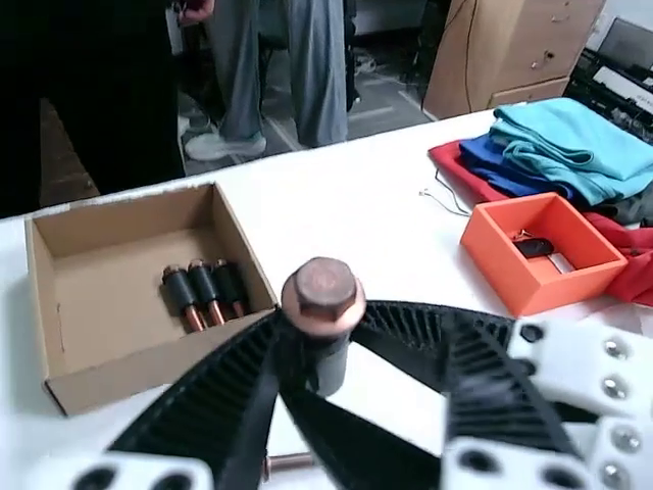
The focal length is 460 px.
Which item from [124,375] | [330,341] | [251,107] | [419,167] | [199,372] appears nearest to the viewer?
[199,372]

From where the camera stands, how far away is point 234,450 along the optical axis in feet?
0.27

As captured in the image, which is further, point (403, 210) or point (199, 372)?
point (403, 210)

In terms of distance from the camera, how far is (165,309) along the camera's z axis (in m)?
0.37

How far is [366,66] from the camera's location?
2102mm

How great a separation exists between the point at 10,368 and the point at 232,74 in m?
1.17

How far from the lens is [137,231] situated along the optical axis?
0.41 m

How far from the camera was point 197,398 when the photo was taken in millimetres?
93

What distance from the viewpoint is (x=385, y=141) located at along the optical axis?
57.8cm

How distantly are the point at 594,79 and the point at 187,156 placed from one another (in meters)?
1.70

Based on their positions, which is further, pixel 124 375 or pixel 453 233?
pixel 453 233

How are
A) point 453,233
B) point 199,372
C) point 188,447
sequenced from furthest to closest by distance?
point 453,233, point 199,372, point 188,447

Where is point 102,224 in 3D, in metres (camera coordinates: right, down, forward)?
(-0.188, -0.017, 0.388)

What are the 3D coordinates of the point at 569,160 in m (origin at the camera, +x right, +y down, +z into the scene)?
(0.252, -0.086, 0.478)

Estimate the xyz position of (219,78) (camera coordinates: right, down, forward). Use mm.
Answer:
(-316, -491, 1370)

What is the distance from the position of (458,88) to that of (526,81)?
24.3cm

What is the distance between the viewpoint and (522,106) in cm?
55.9

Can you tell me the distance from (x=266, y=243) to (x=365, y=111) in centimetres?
151.5

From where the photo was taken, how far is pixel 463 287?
0.43m

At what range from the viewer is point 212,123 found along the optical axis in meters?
1.65

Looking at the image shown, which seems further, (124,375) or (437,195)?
(437,195)

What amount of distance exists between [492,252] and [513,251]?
0.03 meters

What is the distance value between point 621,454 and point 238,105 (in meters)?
1.46
